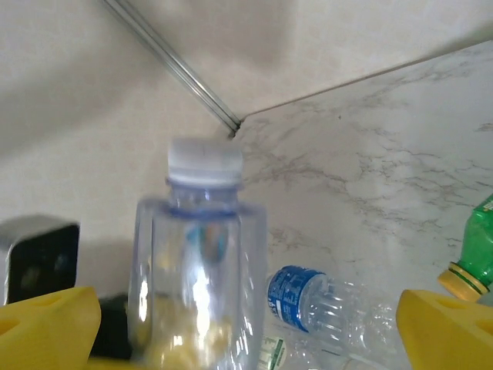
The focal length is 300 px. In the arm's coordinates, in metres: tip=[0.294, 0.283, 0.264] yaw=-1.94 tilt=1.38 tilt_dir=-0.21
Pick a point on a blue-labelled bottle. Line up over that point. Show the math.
Blue-labelled bottle: at (323, 304)
Going straight down, the gripper lands: below the picture
Gap right in the picture: about -0.067 m
Gap up in the picture: about 0.113 m
Picture right, in the arm's axes = (cos(yaw), sin(yaw)) = (cos(-1.94), sin(-1.94)) = (-0.361, -0.933)
Picture up, in the arm's axes = (-sin(yaw), cos(yaw)) = (0.933, -0.361)
Move = gap right * picture right + gap up * picture up = -0.067 * (-0.361, -0.933) + 0.113 * (0.933, -0.361) = (0.130, 0.022) m
Target = tip + move = (0.294, 0.283) + (0.130, 0.022) = (0.424, 0.305) m
Length of the move = sqrt(0.130^2 + 0.022^2) = 0.132 m
Lined up to begin with (within 0.02 m)? 0.132 >= 0.02, so no
